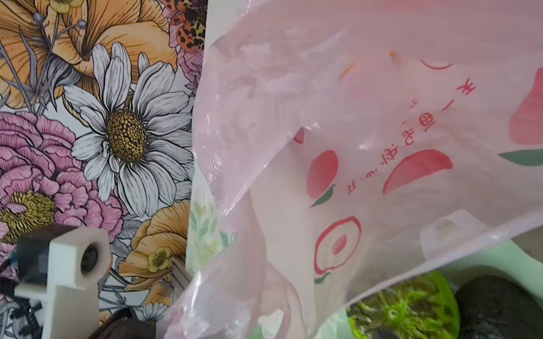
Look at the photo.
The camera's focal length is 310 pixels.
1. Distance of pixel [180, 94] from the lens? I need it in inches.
26.6
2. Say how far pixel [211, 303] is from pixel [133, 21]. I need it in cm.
58.7
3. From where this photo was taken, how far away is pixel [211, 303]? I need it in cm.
17.8
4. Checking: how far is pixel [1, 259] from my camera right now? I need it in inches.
20.6
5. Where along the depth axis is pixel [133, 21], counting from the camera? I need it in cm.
58.7
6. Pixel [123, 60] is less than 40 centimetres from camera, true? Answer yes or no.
No.
